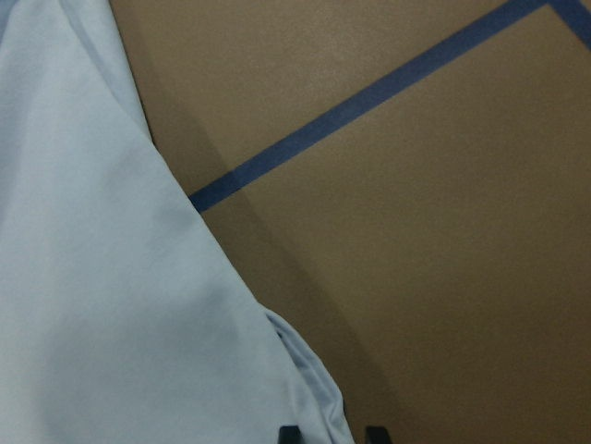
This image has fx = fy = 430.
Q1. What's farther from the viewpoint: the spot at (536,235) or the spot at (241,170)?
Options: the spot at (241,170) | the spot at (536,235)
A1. the spot at (241,170)

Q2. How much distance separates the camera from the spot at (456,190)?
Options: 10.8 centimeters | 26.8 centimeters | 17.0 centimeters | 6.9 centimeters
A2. 17.0 centimeters

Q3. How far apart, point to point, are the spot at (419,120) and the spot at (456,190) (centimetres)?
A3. 3.3 centimeters

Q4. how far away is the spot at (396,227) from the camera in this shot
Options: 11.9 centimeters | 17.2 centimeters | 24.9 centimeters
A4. 17.2 centimeters

